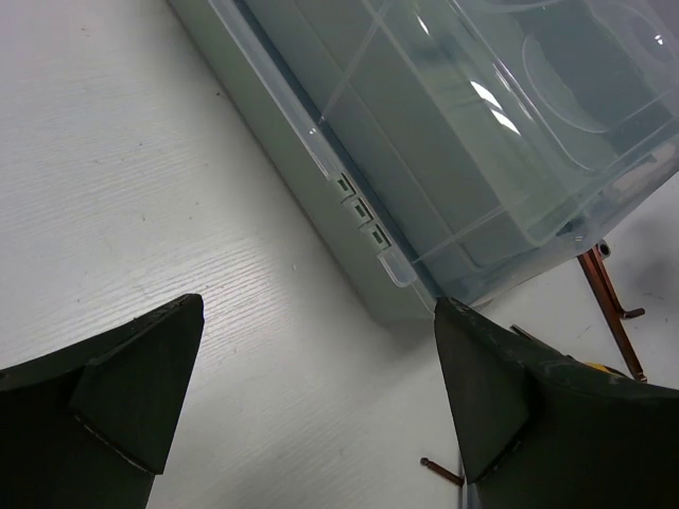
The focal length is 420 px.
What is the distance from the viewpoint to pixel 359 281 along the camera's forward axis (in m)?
0.34

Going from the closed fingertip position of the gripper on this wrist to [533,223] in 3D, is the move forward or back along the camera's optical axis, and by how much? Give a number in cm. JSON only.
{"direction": "forward", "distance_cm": 4.8}

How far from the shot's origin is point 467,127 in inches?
7.82

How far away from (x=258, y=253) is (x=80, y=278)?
13.2cm

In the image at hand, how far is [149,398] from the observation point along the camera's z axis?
0.11 m

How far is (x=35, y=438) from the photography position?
0.222ft

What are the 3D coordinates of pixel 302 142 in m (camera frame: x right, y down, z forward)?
(-0.019, -0.078, 0.279)

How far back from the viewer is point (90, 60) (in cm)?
35.3

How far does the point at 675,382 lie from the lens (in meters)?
0.46

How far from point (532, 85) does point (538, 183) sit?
0.05 meters

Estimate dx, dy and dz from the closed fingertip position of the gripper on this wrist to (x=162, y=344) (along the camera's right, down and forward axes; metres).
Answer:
(-0.042, 0.007, -0.033)

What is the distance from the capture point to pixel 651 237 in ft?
1.72

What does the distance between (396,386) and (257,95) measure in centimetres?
26.0

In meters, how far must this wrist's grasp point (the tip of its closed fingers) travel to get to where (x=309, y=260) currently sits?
0.21

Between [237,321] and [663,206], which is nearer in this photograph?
[237,321]

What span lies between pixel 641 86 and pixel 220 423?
13.69 inches

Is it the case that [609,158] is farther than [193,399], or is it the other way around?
[193,399]

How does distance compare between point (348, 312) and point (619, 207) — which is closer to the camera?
point (619, 207)

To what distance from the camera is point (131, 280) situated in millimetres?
311

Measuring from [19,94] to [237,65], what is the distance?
176 mm

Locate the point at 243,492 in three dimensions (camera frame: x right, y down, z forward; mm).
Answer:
(-62, 166, 292)

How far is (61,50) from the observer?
13.68 inches

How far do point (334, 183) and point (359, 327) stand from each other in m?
0.14

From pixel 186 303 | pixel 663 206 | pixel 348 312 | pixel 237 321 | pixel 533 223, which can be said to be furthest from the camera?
pixel 663 206

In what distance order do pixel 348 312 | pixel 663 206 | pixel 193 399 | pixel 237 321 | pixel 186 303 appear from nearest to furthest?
pixel 186 303, pixel 193 399, pixel 237 321, pixel 348 312, pixel 663 206

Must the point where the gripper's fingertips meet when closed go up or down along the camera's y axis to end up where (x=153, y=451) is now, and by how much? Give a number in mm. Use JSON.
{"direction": "down", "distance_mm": 35}

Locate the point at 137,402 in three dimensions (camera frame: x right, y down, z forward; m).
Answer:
(-0.048, 0.036, 0.102)
